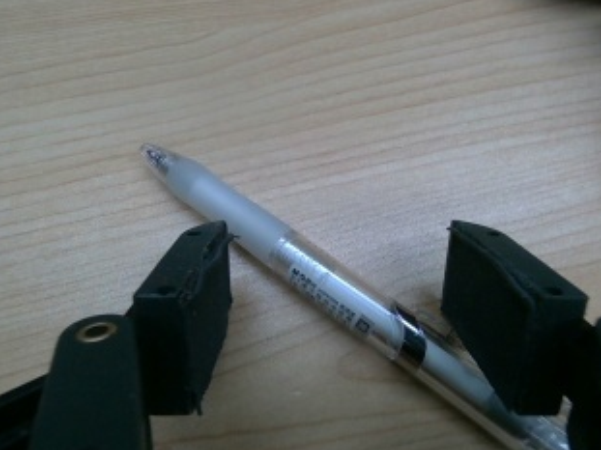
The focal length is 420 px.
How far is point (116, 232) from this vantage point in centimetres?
12.1

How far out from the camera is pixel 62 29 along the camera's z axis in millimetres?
163

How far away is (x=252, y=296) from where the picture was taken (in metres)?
0.112

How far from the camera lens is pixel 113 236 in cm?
12.1

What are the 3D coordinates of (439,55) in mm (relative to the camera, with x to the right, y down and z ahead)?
(51, -62, 154)

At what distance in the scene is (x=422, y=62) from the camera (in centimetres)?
15.2

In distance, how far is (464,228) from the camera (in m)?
0.089

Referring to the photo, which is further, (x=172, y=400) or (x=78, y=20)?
(x=78, y=20)

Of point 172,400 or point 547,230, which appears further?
point 547,230

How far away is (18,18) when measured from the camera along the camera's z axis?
16.7 cm

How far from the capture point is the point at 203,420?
9.8 centimetres

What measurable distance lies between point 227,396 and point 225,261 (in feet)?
0.116

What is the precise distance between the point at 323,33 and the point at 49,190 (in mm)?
111

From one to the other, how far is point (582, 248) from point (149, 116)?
0.139 metres

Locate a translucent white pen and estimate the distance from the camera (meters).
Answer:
[294,261], 0.106 meters

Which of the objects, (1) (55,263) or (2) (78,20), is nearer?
(1) (55,263)

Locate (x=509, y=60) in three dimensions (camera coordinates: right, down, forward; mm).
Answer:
(76, -59, 152)
